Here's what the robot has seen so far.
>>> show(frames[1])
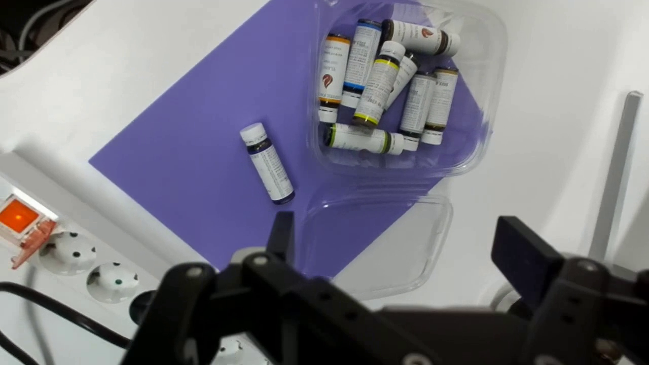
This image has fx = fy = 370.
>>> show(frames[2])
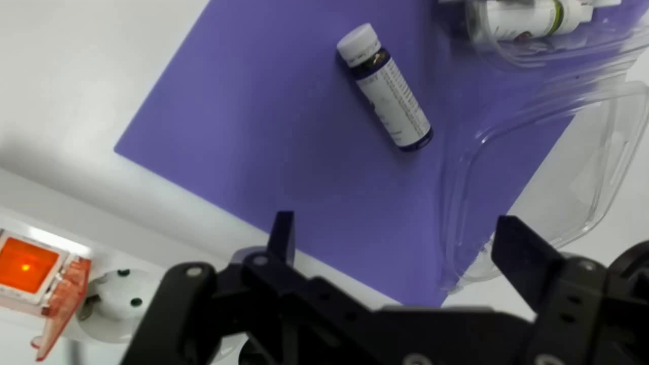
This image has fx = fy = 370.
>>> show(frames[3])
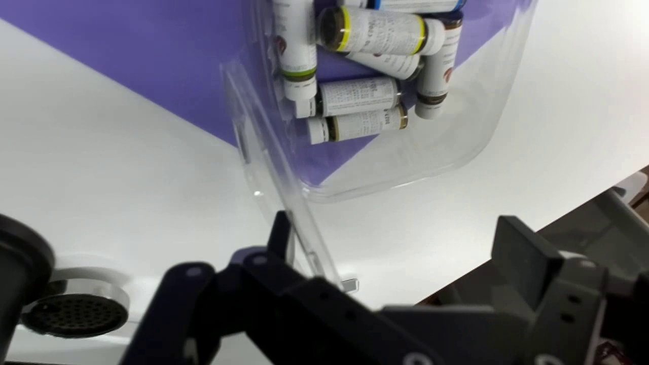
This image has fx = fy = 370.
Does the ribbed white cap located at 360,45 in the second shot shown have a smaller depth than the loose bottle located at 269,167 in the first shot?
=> Yes.
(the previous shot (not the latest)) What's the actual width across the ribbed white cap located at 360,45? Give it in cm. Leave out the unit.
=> 2.2
